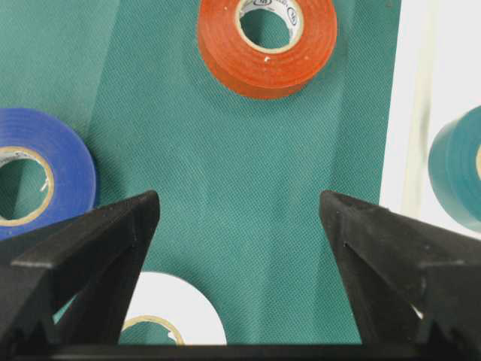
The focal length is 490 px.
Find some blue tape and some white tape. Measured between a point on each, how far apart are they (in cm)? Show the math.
Blue tape: pixel (67, 165), depth: about 23.1 cm
White tape: pixel (188, 309), depth: about 22.9 cm
Difference in the image plane: about 8.9 cm
Depth difference = 23.1 - 22.9 = 0.2 cm
Total distance = sqrt(difference in the image plane^2 + depth difference^2) = sqrt(8.9^2 + 0.2^2) = 8.9 cm
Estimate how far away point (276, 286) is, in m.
0.26
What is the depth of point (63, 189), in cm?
22.9
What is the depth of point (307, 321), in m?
0.25
